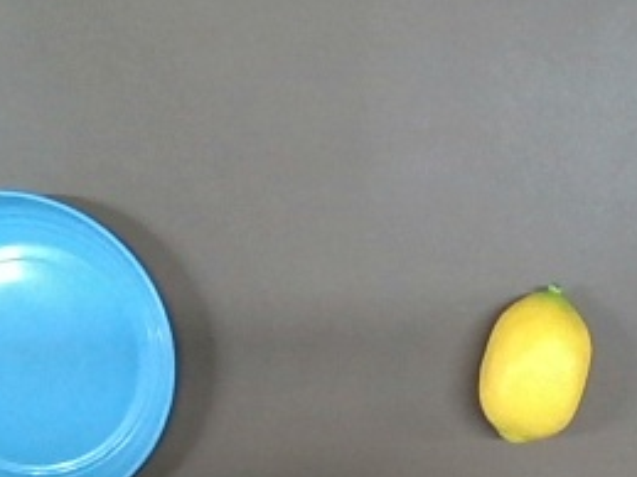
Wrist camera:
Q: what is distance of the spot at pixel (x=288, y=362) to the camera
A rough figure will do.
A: Approx. 60 centimetres.
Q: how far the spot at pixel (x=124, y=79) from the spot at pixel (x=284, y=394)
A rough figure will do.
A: Approx. 21 centimetres.
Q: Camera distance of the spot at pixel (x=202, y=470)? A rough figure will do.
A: Approx. 61 centimetres.
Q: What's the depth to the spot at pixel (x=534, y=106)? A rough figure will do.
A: Approx. 57 centimetres.
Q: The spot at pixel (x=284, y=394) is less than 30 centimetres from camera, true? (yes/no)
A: No.
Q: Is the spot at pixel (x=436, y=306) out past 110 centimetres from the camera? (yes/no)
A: No.
